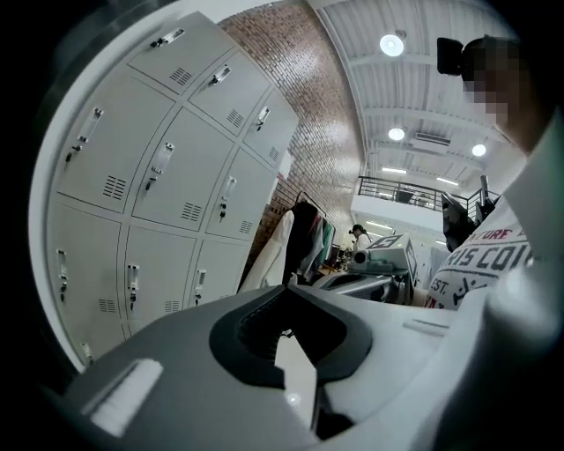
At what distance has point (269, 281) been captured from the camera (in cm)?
114.6

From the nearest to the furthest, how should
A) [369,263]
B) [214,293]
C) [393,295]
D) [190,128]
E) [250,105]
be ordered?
[393,295] < [369,263] < [190,128] < [250,105] < [214,293]

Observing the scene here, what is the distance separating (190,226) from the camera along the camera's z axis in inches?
18.65

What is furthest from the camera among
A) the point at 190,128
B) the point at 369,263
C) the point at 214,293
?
the point at 214,293

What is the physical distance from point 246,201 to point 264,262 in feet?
2.353

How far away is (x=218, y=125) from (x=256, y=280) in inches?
45.98

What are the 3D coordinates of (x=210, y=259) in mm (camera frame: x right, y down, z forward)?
(-346, 166, 574)

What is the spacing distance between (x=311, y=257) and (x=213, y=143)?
1.367m

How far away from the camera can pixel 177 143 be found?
0.350 meters

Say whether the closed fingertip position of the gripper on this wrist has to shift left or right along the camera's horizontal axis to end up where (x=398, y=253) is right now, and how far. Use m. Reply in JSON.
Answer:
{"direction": "right", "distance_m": 0.146}

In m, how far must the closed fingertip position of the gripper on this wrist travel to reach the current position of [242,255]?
0.679

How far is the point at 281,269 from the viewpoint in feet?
4.024

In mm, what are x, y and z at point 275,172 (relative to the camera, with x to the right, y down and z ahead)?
(-48, -322, 782)

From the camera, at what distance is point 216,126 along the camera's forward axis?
0.438m

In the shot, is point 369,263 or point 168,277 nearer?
point 369,263

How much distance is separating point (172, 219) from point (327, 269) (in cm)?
206.8

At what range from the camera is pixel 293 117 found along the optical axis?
0.773 metres

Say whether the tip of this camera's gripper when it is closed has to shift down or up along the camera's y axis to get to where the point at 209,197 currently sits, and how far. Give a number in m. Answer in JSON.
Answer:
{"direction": "up", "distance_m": 0.166}

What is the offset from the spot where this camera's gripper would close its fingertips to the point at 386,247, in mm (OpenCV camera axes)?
(139, -20, 50)

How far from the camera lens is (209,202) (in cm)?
51.4

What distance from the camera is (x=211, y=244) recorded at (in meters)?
0.563

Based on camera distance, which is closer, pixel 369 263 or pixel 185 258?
pixel 369 263

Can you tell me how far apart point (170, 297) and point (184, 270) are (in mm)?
145

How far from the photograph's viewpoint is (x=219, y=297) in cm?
65.7

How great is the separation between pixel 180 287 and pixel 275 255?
84.8 cm

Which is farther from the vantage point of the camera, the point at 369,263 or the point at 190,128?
the point at 190,128

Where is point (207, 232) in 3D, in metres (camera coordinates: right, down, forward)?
(-0.332, 0.033, 0.538)
